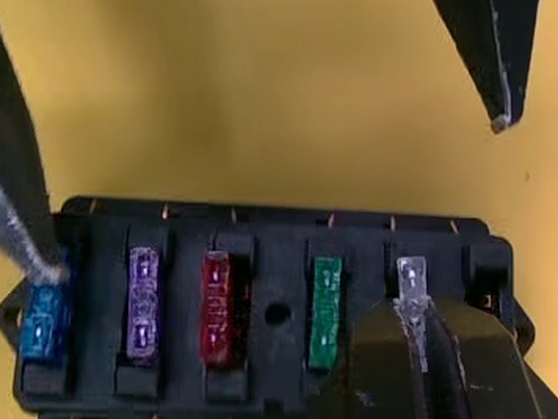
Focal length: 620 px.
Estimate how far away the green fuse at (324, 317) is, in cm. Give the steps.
Physical size ≈ 2.2 cm
Endpoints: (322, 371), (327, 256)
Size in the image = √((327 - 322)² + (371 - 256)²) = 115 px
Distance = focal length · physical size / size in the image = 620 · 2.2 / 115 = 11.9 cm
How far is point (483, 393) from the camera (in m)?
0.070
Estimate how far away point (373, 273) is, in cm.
12.1
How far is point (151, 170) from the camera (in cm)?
14.1
